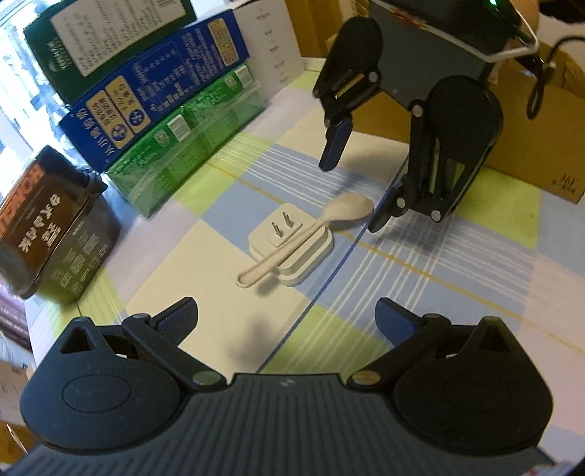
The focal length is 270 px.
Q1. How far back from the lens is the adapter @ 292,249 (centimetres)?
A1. 22.2 cm

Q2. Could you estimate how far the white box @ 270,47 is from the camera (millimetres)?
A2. 387 mm

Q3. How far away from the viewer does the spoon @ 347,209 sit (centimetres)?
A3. 23.5 cm

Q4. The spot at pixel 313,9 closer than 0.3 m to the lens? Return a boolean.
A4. false

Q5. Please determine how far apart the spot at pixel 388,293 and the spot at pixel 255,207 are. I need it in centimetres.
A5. 16.9 cm

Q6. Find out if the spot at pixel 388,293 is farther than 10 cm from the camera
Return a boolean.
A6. true

